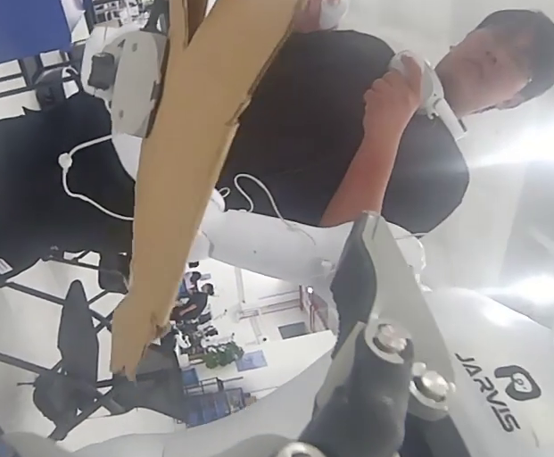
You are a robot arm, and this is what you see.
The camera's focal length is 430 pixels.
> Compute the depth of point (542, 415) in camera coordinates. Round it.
Around 40 centimeters.
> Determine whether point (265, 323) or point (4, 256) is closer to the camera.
That's point (4, 256).
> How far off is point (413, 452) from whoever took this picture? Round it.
It's about 9 centimeters away.
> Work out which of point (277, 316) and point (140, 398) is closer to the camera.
Point (140, 398) is nearer.
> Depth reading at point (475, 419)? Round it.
Point (475, 419) sits about 40 centimeters away.
